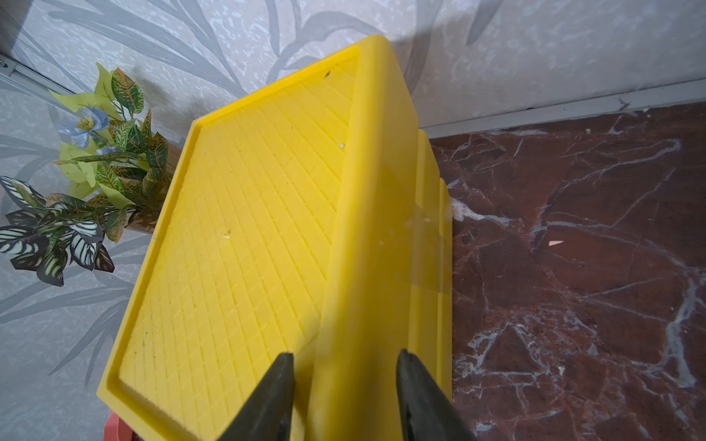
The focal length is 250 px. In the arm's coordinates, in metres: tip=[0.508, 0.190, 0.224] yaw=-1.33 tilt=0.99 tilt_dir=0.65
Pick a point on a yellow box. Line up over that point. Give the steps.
Yellow box: pixel (298, 258)
Spot straight below the gripper: (346, 363)
Gap right in the picture ≈ -0.029 m
Gap up in the picture ≈ 0.043 m
Picture right, in the arm's axes = (cos(yaw), sin(yaw)) = (cos(-1.33), sin(-1.33)) = (0.238, -0.971)
Picture up, in the arm's axes = (-sin(yaw), cos(yaw)) = (0.971, 0.238)
Move = gap right × picture right + gap up × picture up = -0.029 × (0.238, -0.971) + 0.043 × (0.971, 0.238) = (0.035, 0.038) m
Goal = tip + move = (0.508, 0.190) + (0.035, 0.038) = (0.543, 0.228) m
Length of the move = √(0.035² + 0.038²) = 0.052 m
Lined up to begin with (within 0.02 m)? 0.052 ≥ 0.02, so no
